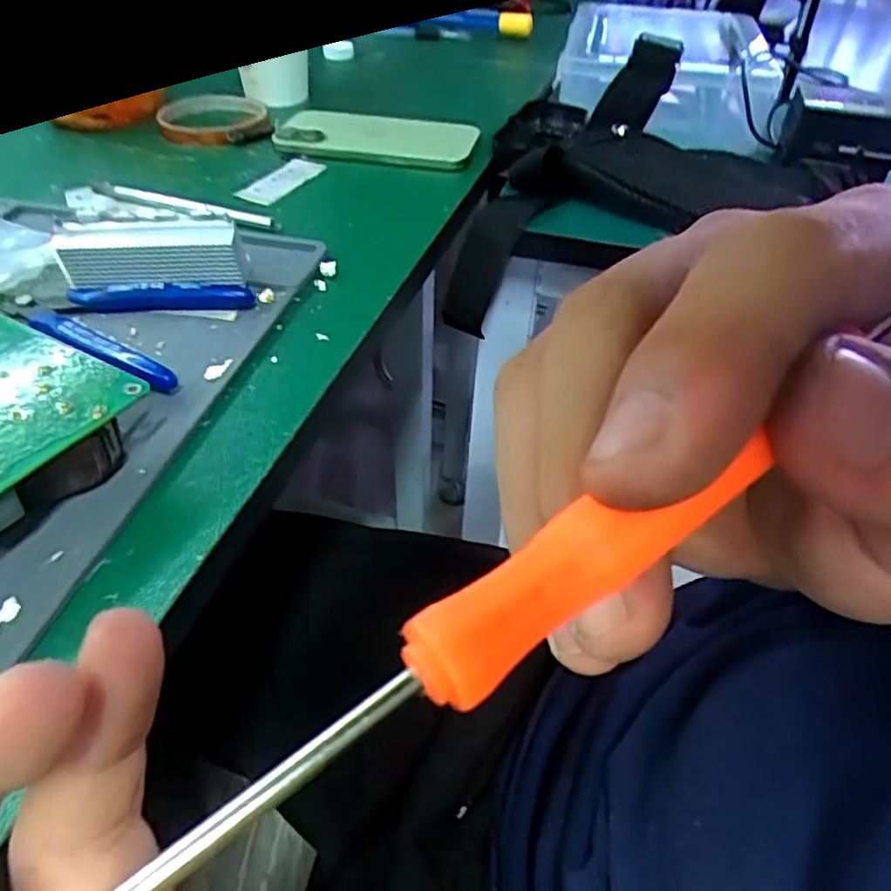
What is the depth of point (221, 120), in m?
0.527
